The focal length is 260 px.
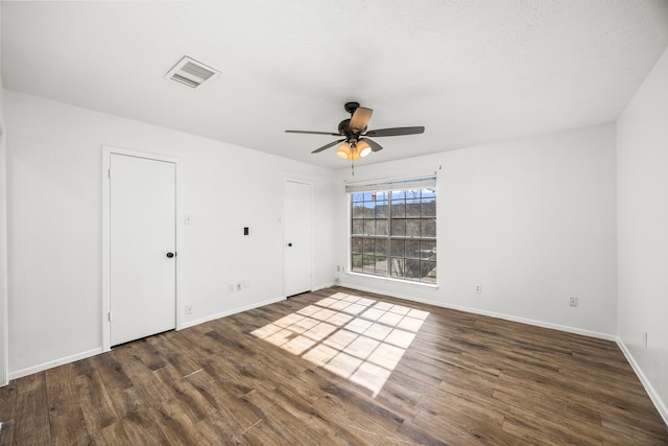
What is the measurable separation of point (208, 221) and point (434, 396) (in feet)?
10.9

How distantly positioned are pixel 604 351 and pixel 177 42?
4.81 m

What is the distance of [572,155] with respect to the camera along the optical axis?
3.29 meters

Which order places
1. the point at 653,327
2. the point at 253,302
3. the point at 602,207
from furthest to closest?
the point at 253,302 > the point at 602,207 > the point at 653,327

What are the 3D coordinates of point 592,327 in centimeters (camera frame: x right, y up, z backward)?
(314, -127, -319)

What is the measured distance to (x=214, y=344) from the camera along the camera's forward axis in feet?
9.77

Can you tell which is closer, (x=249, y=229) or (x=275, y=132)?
(x=275, y=132)

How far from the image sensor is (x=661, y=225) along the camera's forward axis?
192 centimetres

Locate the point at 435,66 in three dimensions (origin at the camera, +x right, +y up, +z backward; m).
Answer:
(0.76, 1.18, -1.97)

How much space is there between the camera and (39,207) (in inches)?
96.0

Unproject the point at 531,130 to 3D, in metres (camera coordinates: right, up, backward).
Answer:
(2.49, 1.17, -3.30)

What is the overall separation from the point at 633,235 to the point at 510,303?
160cm

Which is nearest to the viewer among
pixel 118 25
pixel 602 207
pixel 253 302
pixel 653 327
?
pixel 118 25

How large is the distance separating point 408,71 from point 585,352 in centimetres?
338

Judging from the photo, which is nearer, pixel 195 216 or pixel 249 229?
pixel 195 216

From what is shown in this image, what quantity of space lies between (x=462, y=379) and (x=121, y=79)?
3.86 m

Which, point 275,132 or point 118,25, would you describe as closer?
point 118,25

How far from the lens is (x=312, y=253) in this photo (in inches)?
206

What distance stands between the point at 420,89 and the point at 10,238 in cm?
382

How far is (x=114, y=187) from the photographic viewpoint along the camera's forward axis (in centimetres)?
288

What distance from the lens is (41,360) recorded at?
244 cm

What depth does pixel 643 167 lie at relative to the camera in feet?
7.43

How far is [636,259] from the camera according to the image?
244cm
